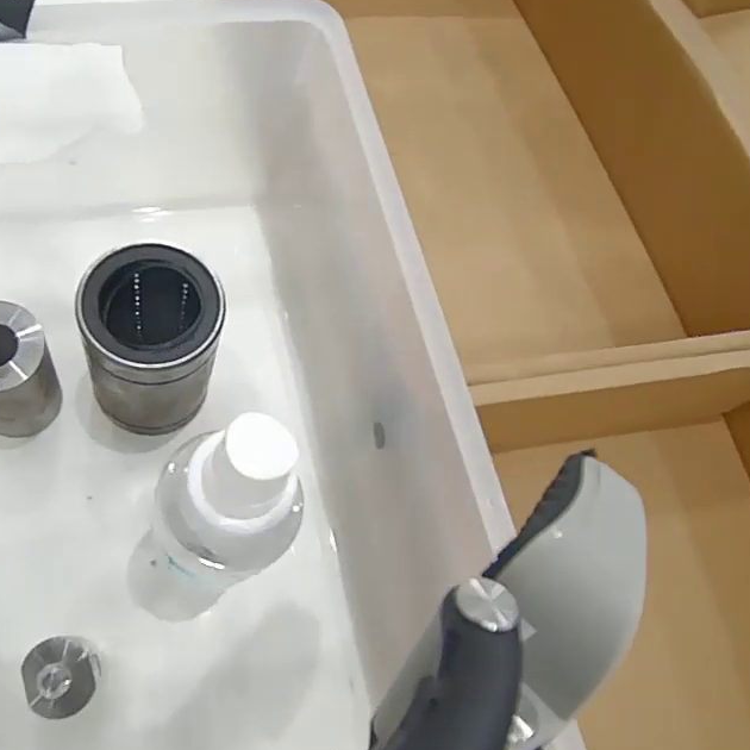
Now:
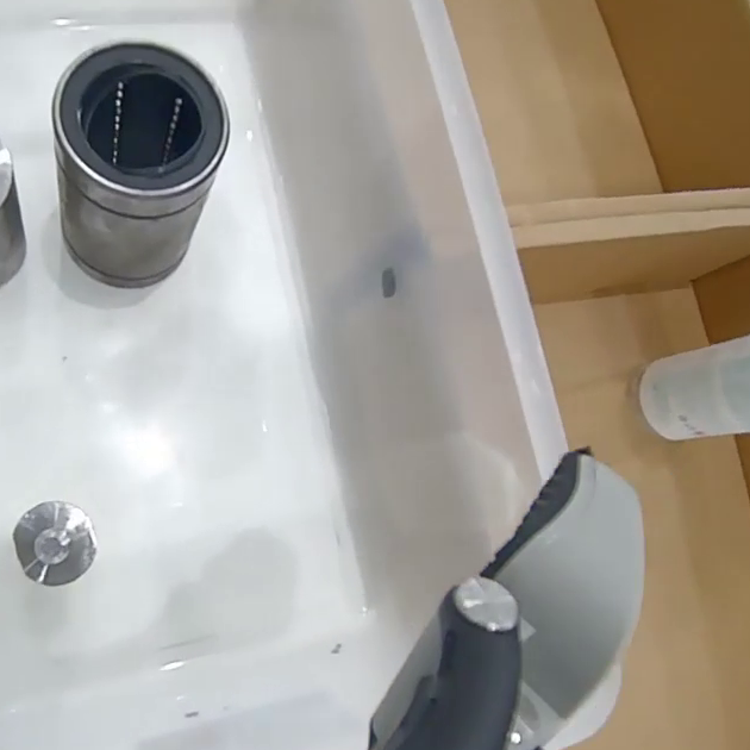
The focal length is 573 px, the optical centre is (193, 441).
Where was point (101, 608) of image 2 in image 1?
[107, 744]
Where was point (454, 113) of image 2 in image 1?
[419, 291]
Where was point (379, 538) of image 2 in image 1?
[389, 684]
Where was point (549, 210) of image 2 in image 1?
[535, 363]
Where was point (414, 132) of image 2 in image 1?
[390, 305]
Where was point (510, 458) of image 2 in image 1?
hidden
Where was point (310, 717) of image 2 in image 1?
out of view
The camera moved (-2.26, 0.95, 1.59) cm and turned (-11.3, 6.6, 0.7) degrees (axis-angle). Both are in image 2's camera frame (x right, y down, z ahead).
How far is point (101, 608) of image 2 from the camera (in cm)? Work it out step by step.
Match in image 1: (107, 744)
Lens distortion: small
Without the rotation = (107, 744) rotated by (11.3, -6.6, -0.7) degrees = (50, 618)
Shift in x = 50 - 101 = -51 px
Pixels from centre = 50 - 193 = -143 px
Depth = (focal length * move right - pixels from centre * move ahead) / shift = (573 * (-2.26) - (-143) * 1.59) / (-51) = (-1294.98 - (-227.37)) / (-51) = -1067.61 / (-51) = 20.9 cm
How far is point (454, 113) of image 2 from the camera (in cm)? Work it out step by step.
Match in image 1: (419, 291)
Lens distortion: too large to triangulate
Depth by eye ≈ 14.9 cm
